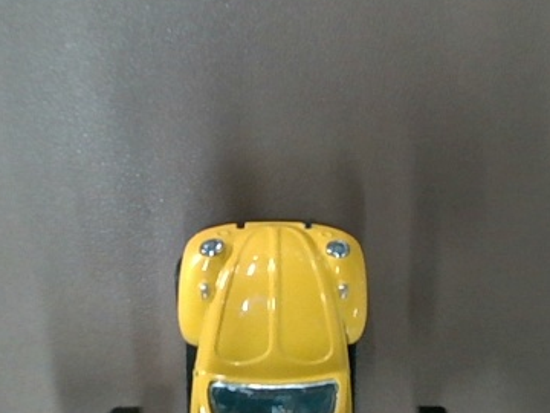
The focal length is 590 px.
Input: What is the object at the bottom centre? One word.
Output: Car
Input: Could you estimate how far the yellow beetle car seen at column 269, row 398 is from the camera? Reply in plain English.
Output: The depth is 13.1 centimetres.
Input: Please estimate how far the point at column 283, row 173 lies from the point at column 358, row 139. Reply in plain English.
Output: It comes to 2.2 centimetres.
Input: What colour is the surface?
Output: Brownish grey
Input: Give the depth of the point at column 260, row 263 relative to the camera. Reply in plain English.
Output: Roughly 13.5 centimetres.
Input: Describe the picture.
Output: A shiny yellow toy car, seen from above and cut off by the bottom edge, sits on a plain brownish-grey surface.
